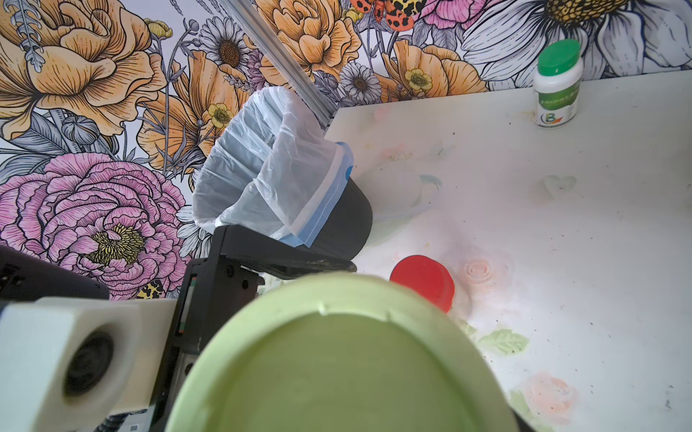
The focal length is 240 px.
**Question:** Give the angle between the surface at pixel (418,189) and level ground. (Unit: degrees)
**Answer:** 0°

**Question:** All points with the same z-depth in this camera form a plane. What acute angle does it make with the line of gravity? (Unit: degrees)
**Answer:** 45°

